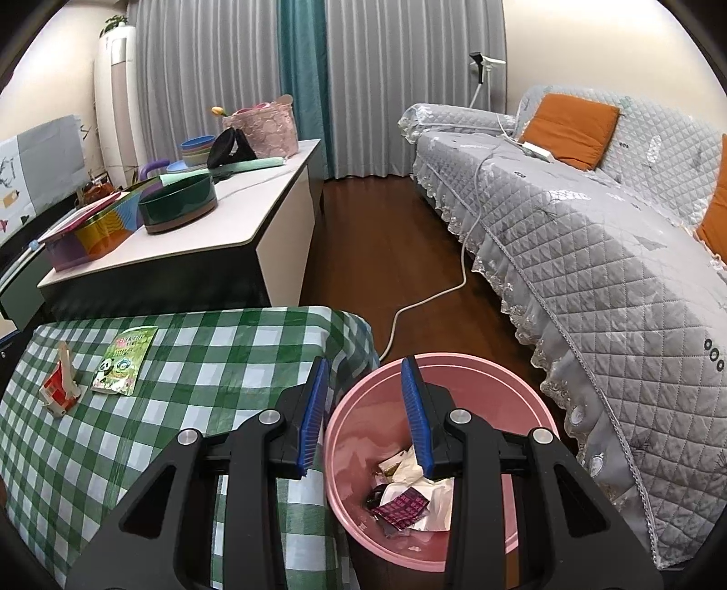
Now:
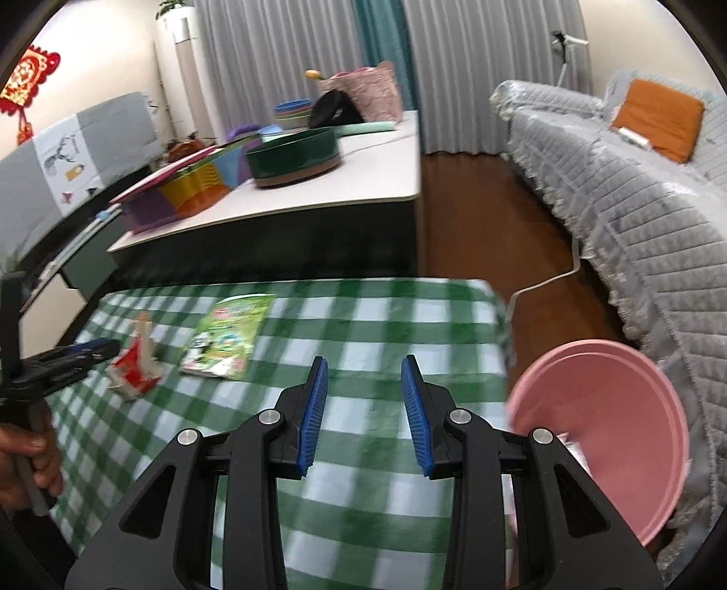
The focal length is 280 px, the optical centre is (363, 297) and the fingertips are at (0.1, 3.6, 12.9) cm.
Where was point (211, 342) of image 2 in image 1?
[112, 366]
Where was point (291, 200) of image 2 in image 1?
[168, 247]
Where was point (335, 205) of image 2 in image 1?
[198, 251]
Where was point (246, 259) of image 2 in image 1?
[141, 296]
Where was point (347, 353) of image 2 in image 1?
[201, 372]
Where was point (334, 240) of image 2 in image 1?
[204, 278]
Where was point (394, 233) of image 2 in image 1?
[245, 271]
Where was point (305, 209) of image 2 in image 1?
[177, 255]
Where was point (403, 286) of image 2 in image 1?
[250, 315]
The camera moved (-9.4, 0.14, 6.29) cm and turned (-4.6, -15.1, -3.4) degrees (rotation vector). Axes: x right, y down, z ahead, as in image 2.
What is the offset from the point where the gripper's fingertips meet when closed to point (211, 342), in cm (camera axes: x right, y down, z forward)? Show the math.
Match in image 1: (112, 366)
Lens distortion: too large to triangulate
Estimated depth ≈ 26.9 cm
Right of the camera ≈ -16.5 cm
Down from the camera ≈ 4.8 cm
Offset = (right, down, depth) − fingertips = (-16.5, 4.8, 26.9) − (0.1, 3.6, 12.9) = (-16.6, 1.2, 14.0) cm
Would closing now pinch that exact spot? no
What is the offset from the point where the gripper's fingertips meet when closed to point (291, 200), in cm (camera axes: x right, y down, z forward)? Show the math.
Match in image 1: (168, 247)
Lens distortion: too large to triangulate
Estimated depth ≈ 29.3 cm
Right of the camera ≈ -8.1 cm
Down from the camera ≈ -10.9 cm
Offset = (right, down, depth) − fingertips = (-8.1, -10.9, 29.3) − (0.1, 3.6, 12.9) = (-8.2, -14.5, 16.4) cm
Would closing now pinch that exact spot? no
